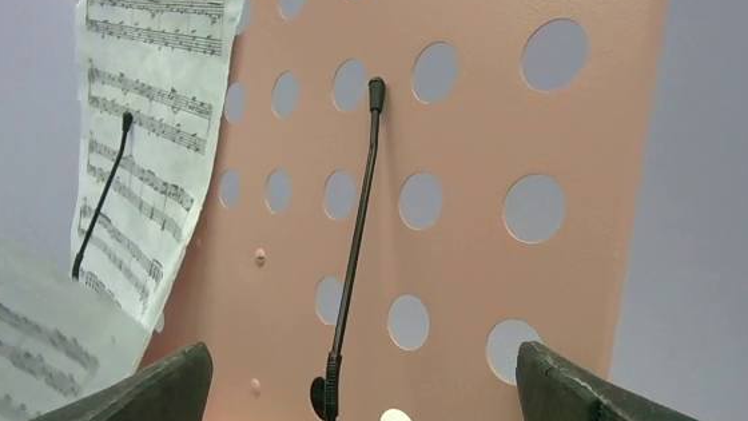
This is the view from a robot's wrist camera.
**If a curtain were drawn across the photo starting from the left edge, would the page located at x=156, y=22 be hidden before the centre is?**
yes

**When the page located at x=156, y=22 is dragged toward the photo's centre, which side of it trails, left or right?**
left

